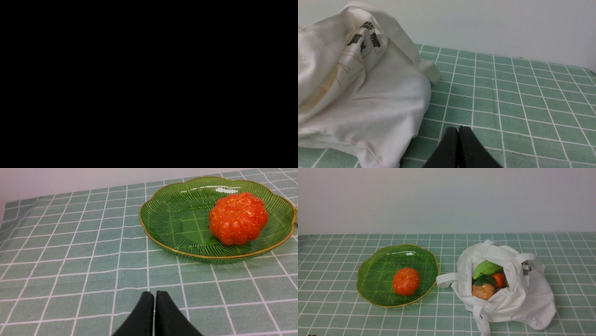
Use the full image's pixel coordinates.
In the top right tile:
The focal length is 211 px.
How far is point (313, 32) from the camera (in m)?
0.20
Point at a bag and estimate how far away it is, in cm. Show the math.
Pixel: (368, 98)
Opposite edges: (337, 149), (383, 12)
Size in pixels = sqrt((383 - 337)**2 + (149 - 12)**2) = 145 px
True size ~ 18.4 cm
Distance = focal length * true size / size in pixels = 211 * 18.4 / 145 = 26.8 cm
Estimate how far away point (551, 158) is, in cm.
32.1
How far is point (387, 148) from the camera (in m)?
0.26
